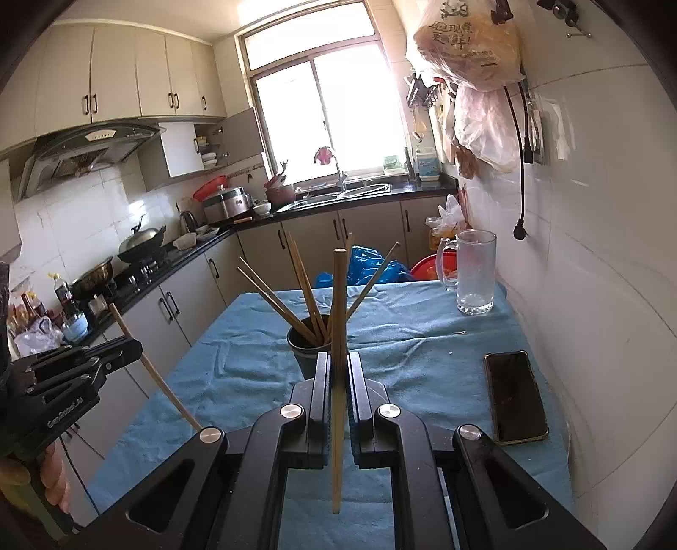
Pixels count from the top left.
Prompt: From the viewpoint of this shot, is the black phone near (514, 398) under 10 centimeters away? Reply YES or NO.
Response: NO

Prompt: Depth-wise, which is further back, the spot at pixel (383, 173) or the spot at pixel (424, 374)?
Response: the spot at pixel (383, 173)

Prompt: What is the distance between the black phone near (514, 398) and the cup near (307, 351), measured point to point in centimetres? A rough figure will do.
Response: 29 centimeters

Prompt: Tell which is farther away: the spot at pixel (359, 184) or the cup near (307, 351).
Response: the spot at pixel (359, 184)

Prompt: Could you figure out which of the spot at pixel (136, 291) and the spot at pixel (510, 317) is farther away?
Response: the spot at pixel (136, 291)

